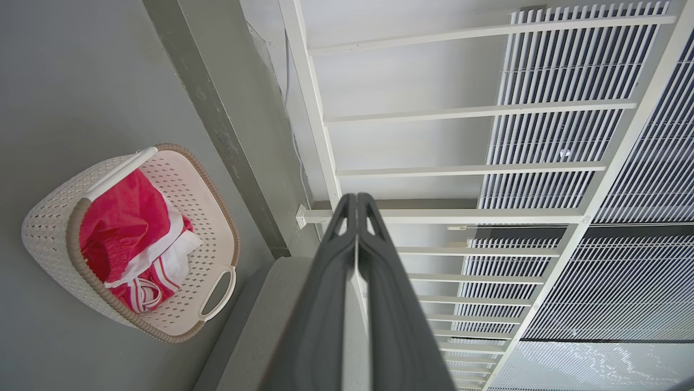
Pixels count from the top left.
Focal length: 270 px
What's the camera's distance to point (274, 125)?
approx. 0.872 m
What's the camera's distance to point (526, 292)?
approx. 1.154 m
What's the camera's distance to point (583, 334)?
approx. 1.360 m
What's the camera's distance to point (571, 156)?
approx. 0.765 m
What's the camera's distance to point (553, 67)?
approx. 0.641 m
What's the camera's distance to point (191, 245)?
approx. 0.531 m
